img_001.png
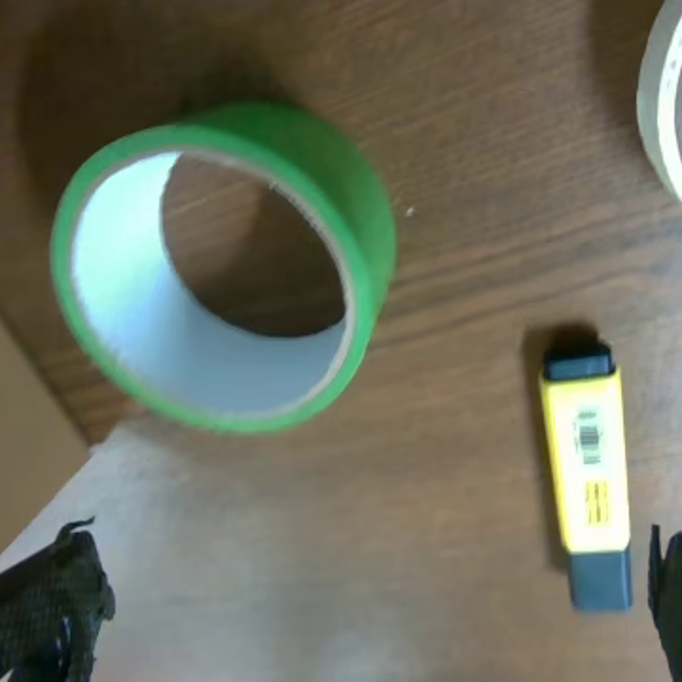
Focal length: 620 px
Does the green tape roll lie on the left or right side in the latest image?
left
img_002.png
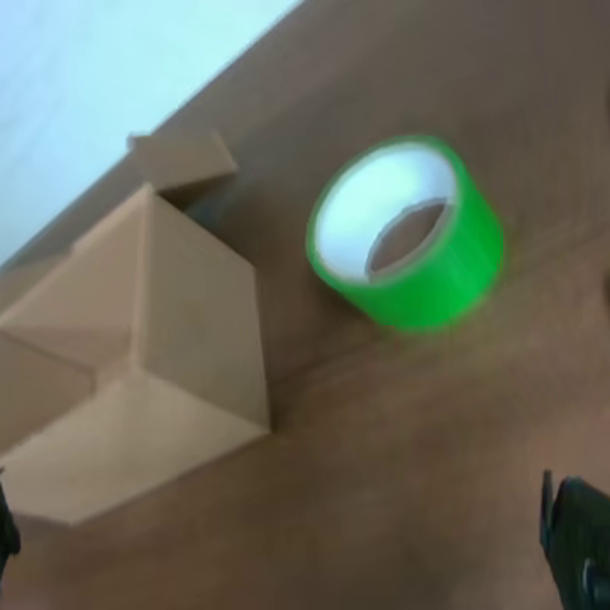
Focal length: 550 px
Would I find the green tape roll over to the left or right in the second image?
right
